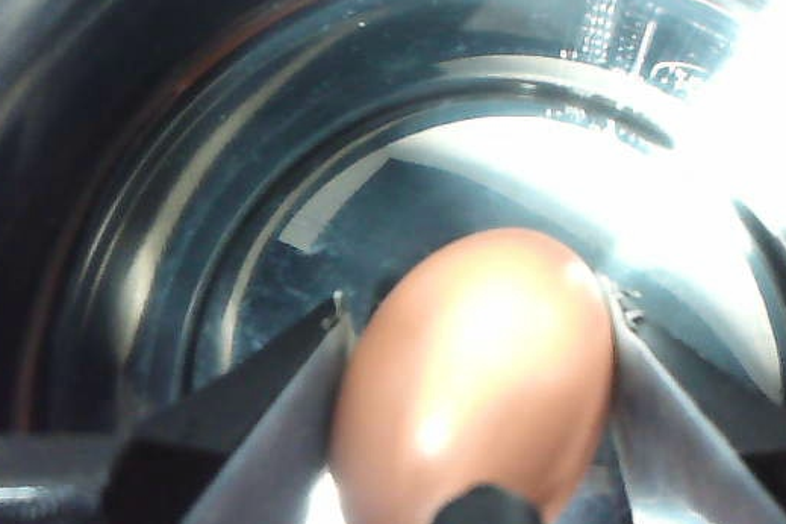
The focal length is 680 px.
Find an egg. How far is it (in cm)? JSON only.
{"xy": [476, 386], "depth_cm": 9.5}
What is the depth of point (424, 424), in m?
0.092
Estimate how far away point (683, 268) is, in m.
0.156
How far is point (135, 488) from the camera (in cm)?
6.2
